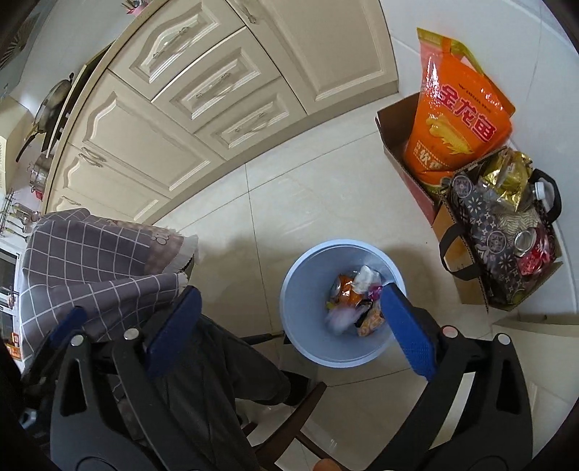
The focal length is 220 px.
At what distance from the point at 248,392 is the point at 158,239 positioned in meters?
0.331

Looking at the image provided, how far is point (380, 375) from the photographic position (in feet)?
1.674

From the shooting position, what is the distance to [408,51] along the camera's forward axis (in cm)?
47.3

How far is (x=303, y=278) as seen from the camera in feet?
1.587

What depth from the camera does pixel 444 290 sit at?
511mm

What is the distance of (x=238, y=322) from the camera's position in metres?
0.763

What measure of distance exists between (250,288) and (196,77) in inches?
29.81

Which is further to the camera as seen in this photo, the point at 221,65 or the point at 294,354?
the point at 294,354

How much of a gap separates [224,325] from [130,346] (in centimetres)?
83.5

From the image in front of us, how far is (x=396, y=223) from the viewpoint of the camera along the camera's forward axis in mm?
637

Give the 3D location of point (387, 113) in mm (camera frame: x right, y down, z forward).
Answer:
(285, -327, 558)

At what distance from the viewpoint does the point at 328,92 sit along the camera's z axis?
2.377 feet

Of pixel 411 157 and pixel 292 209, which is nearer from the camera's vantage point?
pixel 411 157

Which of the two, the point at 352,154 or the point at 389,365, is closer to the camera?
the point at 389,365

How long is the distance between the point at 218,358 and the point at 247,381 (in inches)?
3.59

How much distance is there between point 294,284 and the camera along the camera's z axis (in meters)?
0.463

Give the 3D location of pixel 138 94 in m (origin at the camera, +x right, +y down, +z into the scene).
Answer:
(-0.509, -0.433, 0.522)
